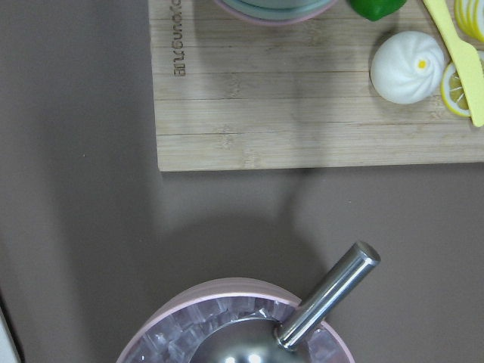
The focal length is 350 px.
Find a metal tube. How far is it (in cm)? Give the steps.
Location: (358, 261)
Opposite edges: (317, 287), (335, 304)
Apparent size = √((335 - 317)² + (304 - 287)²) = 25 px
Physical size ≈ 1.6 cm
Depth = focal length × physical size / apparent size = 350 × 1.6 / 25 = 22.4 cm
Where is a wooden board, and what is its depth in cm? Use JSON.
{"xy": [266, 97], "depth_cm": 31.3}
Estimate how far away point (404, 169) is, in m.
0.339
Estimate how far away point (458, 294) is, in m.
0.362
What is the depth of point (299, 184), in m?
0.338
